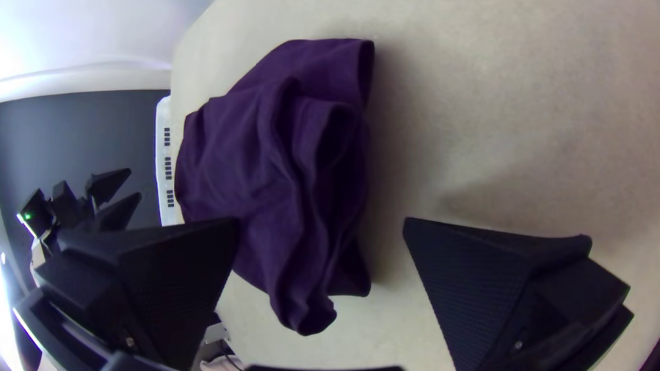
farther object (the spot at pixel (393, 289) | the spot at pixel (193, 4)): spot at pixel (193, 4)
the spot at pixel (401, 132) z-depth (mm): 128
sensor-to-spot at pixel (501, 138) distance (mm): 92
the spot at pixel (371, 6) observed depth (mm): 122
